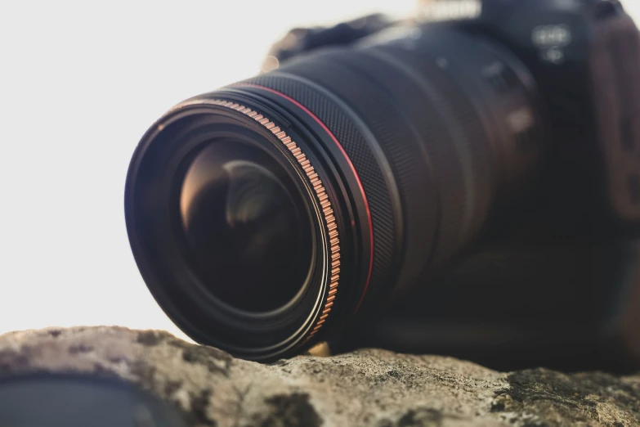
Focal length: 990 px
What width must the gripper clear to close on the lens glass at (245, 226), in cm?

6 centimeters

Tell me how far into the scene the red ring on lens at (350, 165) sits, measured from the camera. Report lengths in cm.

29 centimeters

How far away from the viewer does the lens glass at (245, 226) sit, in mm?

311 millimeters

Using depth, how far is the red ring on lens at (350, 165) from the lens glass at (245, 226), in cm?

4 centimeters

